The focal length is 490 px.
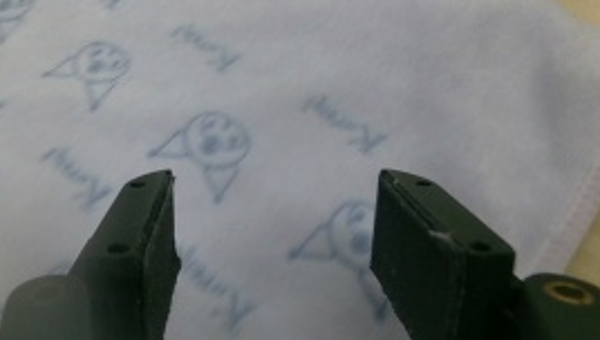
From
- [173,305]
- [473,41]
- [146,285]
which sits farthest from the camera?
[473,41]

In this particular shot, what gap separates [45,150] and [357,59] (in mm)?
100

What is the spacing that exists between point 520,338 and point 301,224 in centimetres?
6.8

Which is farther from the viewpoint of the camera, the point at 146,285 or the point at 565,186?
the point at 565,186

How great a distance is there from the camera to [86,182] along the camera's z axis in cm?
13.4

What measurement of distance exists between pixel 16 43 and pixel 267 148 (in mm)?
101

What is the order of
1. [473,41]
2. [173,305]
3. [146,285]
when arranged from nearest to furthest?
[146,285] < [173,305] < [473,41]

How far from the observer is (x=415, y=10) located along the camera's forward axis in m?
0.169

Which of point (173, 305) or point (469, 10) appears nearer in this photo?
point (173, 305)

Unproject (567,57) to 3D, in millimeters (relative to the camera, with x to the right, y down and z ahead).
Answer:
(81, -34, 161)

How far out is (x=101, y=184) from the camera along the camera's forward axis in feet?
0.438

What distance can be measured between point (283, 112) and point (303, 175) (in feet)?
0.073

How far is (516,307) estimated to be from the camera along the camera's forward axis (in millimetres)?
68

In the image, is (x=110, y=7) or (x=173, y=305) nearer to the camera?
(x=173, y=305)

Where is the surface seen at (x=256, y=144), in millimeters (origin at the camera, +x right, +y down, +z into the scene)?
(-13, -7, 141)

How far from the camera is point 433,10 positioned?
0.169m

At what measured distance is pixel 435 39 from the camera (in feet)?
0.536

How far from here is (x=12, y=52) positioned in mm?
159

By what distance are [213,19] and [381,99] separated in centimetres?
6.4

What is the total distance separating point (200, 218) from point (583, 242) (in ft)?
0.326

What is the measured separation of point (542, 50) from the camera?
0.530ft

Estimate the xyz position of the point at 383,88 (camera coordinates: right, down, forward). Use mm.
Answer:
(25, -25, 153)

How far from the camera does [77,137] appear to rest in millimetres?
141
